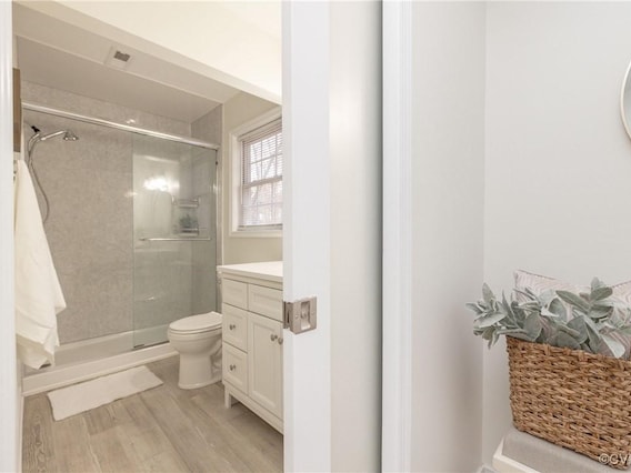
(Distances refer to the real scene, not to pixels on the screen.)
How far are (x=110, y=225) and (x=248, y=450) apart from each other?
254cm

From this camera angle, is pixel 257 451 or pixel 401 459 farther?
pixel 257 451

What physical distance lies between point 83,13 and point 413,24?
52.5 inches

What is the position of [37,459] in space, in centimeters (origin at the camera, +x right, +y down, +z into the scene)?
(-135, 108, 159)

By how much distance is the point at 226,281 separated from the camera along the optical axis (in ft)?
6.38

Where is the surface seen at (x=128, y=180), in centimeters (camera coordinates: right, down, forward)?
(-189, -57, 331)

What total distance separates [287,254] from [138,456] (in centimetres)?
160

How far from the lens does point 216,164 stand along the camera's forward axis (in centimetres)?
319

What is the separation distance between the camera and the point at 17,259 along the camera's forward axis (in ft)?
3.01

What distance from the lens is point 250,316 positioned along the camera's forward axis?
175 cm

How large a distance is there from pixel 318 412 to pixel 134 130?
2.75 metres

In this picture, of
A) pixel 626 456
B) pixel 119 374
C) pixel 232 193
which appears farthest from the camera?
pixel 232 193

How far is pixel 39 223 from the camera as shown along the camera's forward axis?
98cm

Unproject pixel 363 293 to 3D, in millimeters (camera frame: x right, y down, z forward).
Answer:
(130, 154, 891)

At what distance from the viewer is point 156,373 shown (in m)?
2.53

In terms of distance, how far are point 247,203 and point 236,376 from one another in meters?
1.58

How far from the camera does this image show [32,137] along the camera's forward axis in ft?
8.56

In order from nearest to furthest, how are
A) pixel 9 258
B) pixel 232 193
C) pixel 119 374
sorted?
1. pixel 9 258
2. pixel 119 374
3. pixel 232 193

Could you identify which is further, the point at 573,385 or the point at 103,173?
the point at 103,173

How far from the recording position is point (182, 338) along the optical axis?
2.24m

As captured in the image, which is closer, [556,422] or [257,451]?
[556,422]

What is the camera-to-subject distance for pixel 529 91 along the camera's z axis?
130cm

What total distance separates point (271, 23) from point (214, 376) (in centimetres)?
237
